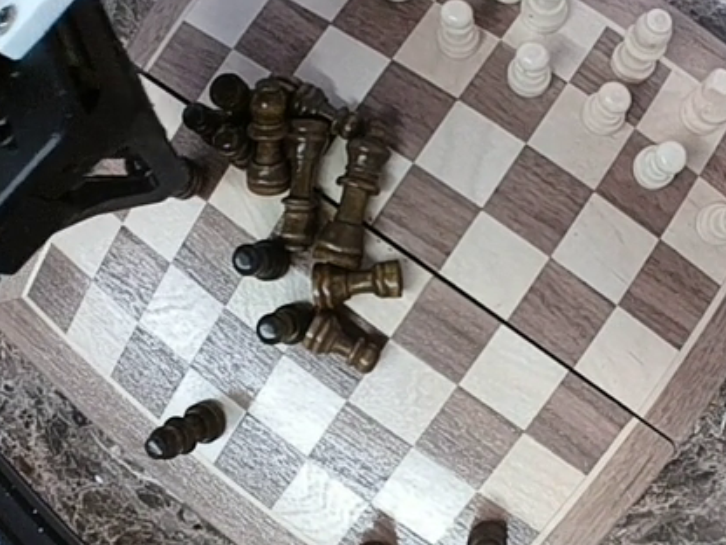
1. is the spot at [210, 456] behind the spot at [678, 278] depth-wise
A) Yes
B) No
A) Yes
2. Is it the case that the spot at [53, 189] lies farther from the camera than the spot at [419, 381]?
A) No
B) Yes
A) No
3. Please report the distance between the lens and the spot at [496, 112].
A) 12.0 centimeters
B) 38.2 centimeters
C) 21.4 centimeters
D) 68.3 centimeters
C) 21.4 centimeters
